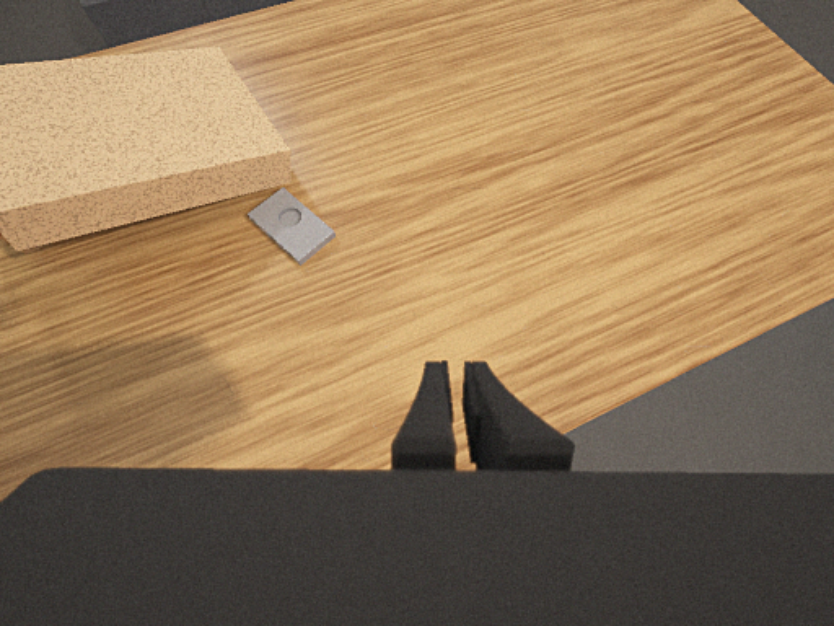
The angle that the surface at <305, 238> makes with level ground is 0 degrees.
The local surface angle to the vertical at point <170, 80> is 75 degrees.
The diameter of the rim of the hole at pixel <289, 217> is 2.0 centimeters.
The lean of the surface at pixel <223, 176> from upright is 0 degrees.
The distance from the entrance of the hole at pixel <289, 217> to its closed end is 0.5 centimeters.
